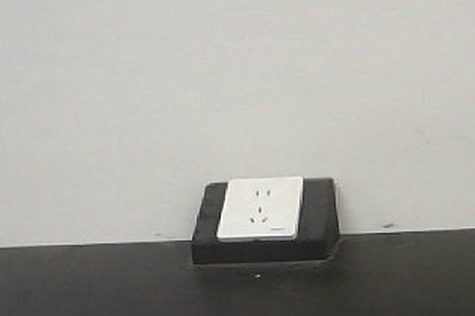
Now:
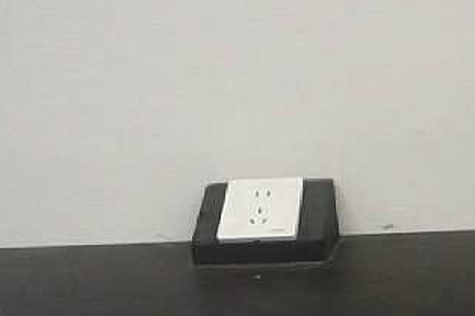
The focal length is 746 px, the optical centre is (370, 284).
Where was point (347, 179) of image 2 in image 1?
[347, 178]
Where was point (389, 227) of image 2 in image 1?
[389, 226]
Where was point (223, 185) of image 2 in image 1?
[223, 184]
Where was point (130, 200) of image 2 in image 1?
[130, 199]
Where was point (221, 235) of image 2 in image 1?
[221, 234]
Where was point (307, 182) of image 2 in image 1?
[307, 181]
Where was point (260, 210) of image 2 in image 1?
[260, 210]
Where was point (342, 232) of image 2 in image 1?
[342, 231]
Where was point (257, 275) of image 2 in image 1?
[258, 275]
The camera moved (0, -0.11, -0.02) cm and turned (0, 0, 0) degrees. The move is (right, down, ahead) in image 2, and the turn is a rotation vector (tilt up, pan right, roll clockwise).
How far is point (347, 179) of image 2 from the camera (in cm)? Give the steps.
Match in image 1: (347, 178)
Lens distortion: small
With the camera's turn undone = (347, 178) rotated by (0, 0, 0) degrees = (347, 178)
Parallax in y = 178 - 179 = -1 px, too small to triangulate
Estimated depth ~ 84.4 cm
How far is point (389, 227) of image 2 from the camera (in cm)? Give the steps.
Match in image 1: (389, 226)
Lens distortion: small
With the camera's turn undone = (389, 226) rotated by (0, 0, 0) degrees = (389, 226)
Parallax in y = 226 - 227 = -1 px, too small to triangulate
Estimated depth ~ 85.8 cm
